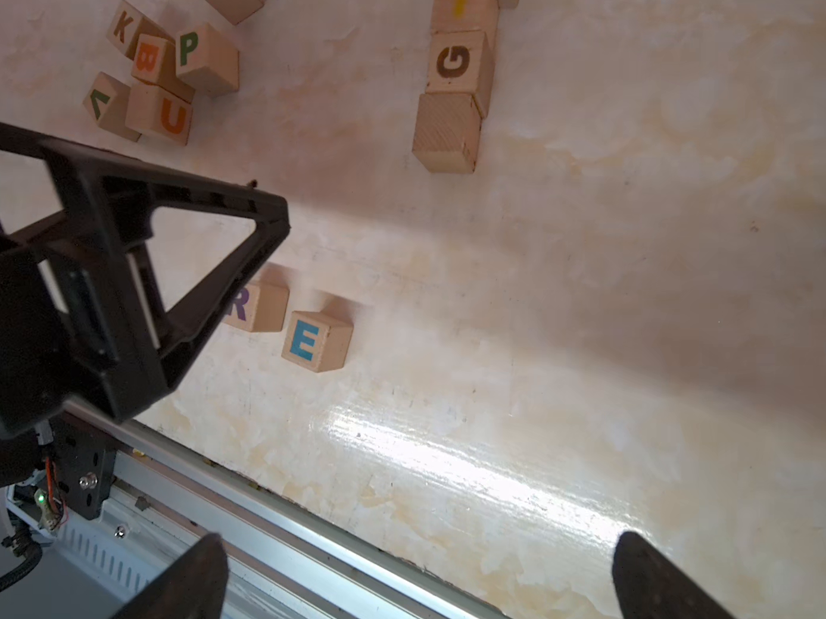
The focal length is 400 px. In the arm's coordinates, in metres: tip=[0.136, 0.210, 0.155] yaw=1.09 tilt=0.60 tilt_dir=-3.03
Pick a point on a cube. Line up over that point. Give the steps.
Cube: at (315, 346)
Spot straight below the gripper: (504, 433)
Error right in the image ~ -0.109 m
Error up in the image ~ 0.046 m
Image right, in the arm's axes = (cos(yaw), sin(yaw)) = (cos(1.09), sin(1.09)) = (0.462, 0.887)
Image up, in the arm's axes = (-sin(yaw), cos(yaw)) = (-0.887, 0.462)
Move = error right * image right + error up * image up = -0.109 * (0.462, 0.887) + 0.046 * (-0.887, 0.462) = (-0.091, -0.075) m
New position = tip + move = (0.136, 0.210) + (-0.091, -0.075) = (0.045, 0.135) m
Length of the move = sqrt((-0.091)**2 + (-0.075)**2) = 0.118 m
Lined up before moving (within 0.02 m)? 0.118 >= 0.02, so no
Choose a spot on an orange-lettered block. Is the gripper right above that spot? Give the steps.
Orange-lettered block: at (157, 110)
Spot straight below the gripper: (504, 433)
Error right in the image ~ -0.246 m
Error up in the image ~ 0.204 m
Image right, in the arm's axes = (cos(yaw), sin(yaw)) = (cos(1.09), sin(1.09)) = (0.462, 0.887)
Image up, in the arm's axes = (-sin(yaw), cos(yaw)) = (-0.887, 0.462)
Move = error right * image right + error up * image up = -0.246 * (0.462, 0.887) + 0.204 * (-0.887, 0.462) = (-0.295, -0.124) m
New position = tip + move = (0.136, 0.210) + (-0.295, -0.124) = (-0.159, 0.086) m
Length of the move = sqrt((-0.295)**2 + (-0.124)**2) = 0.320 m
Lined up (within 0.02 m)? 0.320 >= 0.02, so no
